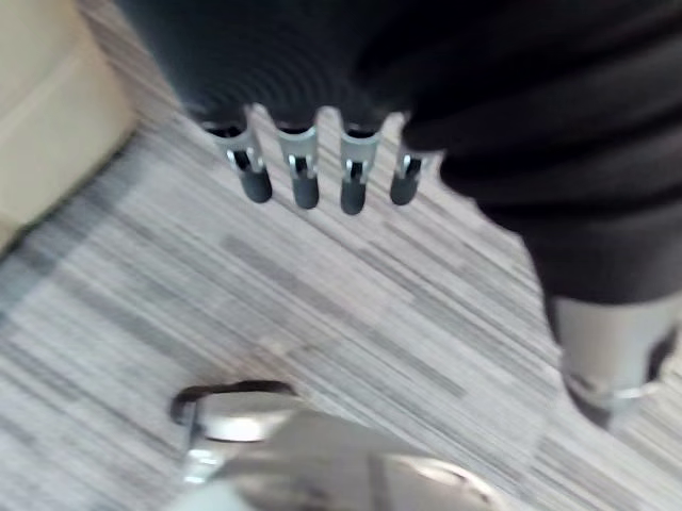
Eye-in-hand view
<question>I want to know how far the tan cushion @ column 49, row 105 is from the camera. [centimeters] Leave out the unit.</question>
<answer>37.1</answer>
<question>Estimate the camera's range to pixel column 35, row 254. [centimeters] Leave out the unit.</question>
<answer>50.0</answer>
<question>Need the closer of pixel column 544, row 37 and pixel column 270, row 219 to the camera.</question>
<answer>pixel column 544, row 37</answer>
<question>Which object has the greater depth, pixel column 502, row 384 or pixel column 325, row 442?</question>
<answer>pixel column 502, row 384</answer>
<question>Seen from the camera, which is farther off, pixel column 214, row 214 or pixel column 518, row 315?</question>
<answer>pixel column 518, row 315</answer>
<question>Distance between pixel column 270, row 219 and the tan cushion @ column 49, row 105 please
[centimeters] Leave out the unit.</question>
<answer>32.0</answer>
